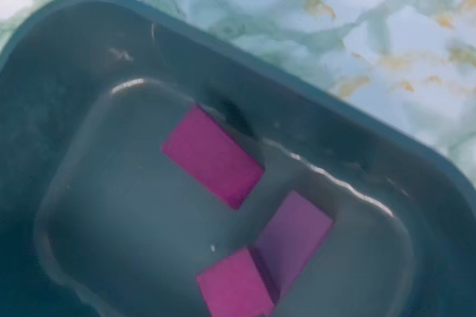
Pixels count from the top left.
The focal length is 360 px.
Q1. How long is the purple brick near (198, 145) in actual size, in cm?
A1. ~5.4 centimetres

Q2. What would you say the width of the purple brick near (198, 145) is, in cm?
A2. ~2.9 centimetres

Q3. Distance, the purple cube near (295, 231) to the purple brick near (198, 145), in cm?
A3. ~6.8 centimetres

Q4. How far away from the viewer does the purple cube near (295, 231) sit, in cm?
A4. ~19.7 centimetres

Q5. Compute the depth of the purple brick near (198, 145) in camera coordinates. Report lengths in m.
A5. ~0.193 metres

